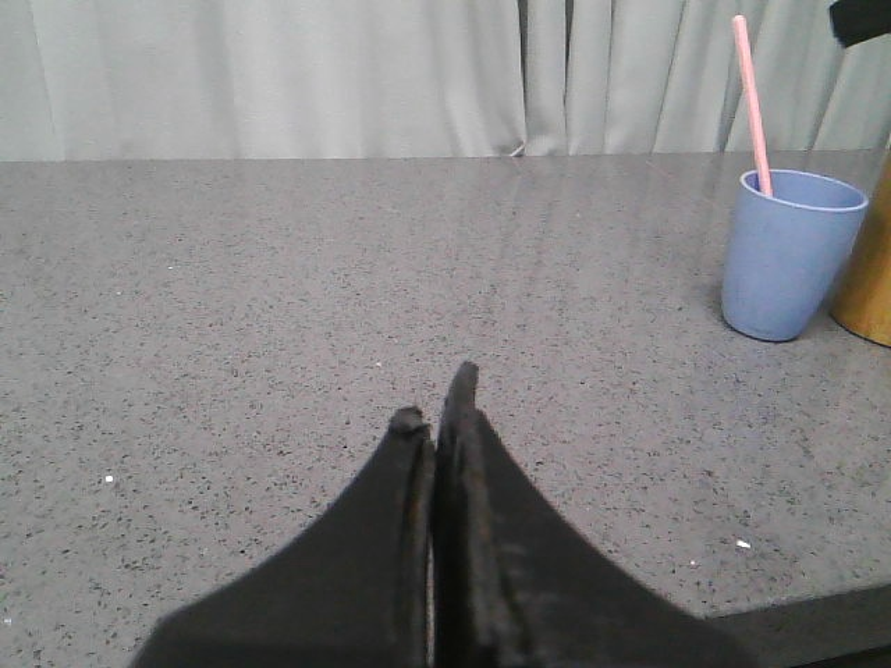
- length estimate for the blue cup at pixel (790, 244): 12.0 centimetres
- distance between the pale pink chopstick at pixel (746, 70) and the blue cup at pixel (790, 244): 12.1 centimetres
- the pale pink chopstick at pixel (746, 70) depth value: 46.0 centimetres
